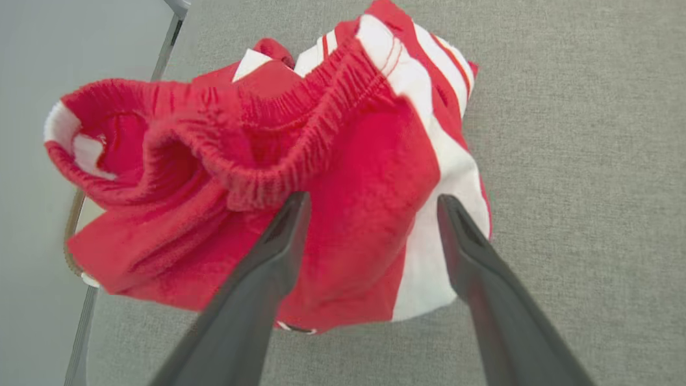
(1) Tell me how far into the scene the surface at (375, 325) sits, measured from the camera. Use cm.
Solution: 19.2
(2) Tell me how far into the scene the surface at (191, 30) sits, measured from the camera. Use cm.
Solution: 31.8
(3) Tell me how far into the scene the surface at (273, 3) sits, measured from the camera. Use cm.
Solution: 29.0
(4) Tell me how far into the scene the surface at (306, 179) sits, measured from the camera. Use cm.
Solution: 10.5
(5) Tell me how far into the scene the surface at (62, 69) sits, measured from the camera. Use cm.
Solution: 50.2
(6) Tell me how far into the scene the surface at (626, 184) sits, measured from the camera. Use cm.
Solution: 17.9
